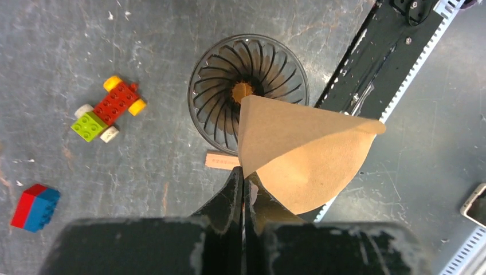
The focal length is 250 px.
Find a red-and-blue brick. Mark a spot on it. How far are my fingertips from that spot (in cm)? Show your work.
Where the fingertips would meet: pixel (243, 169), depth ≈ 14.9 cm
Red-and-blue brick: pixel (34, 206), depth ≈ 39.1 cm
Forward = object depth − fingertip depth = 39.1 − 14.9 = 24.2 cm
Right of the fingertips ≈ -33.6 cm
Down from the fingertips ≈ 9.0 cm
Total distance = √(forward² + right² + down²) = √(24.2² + (-33.6)² + 9.0²) = 42.4 cm
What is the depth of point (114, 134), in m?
0.391
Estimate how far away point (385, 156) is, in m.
0.472
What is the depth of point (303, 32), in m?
0.403
